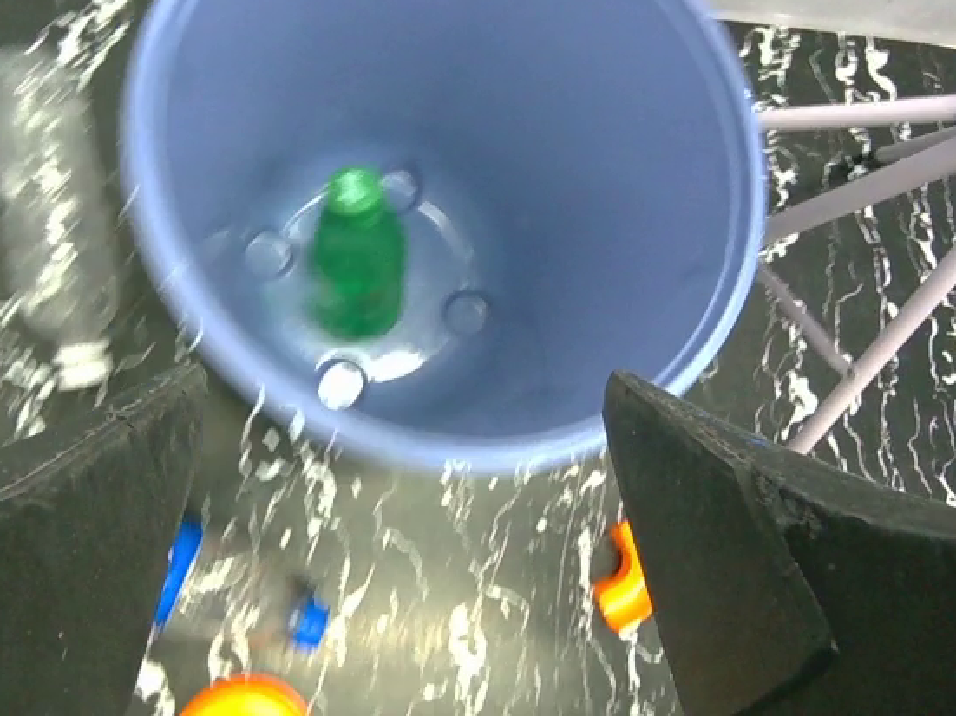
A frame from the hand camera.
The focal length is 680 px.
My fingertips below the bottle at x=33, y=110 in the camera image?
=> yes
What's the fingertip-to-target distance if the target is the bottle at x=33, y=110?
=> 42.2 centimetres
